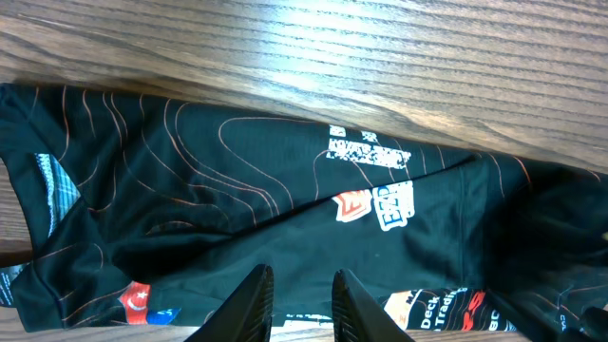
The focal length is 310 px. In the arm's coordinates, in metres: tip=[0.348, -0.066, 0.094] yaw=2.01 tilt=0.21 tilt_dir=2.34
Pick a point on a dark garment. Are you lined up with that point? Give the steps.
Dark garment: at (212, 181)
Where the gripper would land: (272, 174)
Error right in the image ≈ -0.033 m
Error up in the image ≈ -0.002 m
Image right, in the arm's axes = (cos(yaw), sin(yaw)) = (cos(2.01), sin(2.01)) = (-0.425, 0.905)
Image up, in the arm's axes = (-sin(yaw), cos(yaw)) = (-0.905, -0.425)
Move = error right × image right + error up × image up = -0.033 × (-0.425, 0.905) + (-0.002) × (-0.905, -0.425) = (0.016, -0.029) m
Target = tip + move = (0.348, -0.066) + (0.016, -0.029) = (0.364, -0.095) m
Length of the move = √(0.016² + (-0.029)²) = 0.033 m
Lined up (within 0.02 m)? 0.033 ≥ 0.02, so no
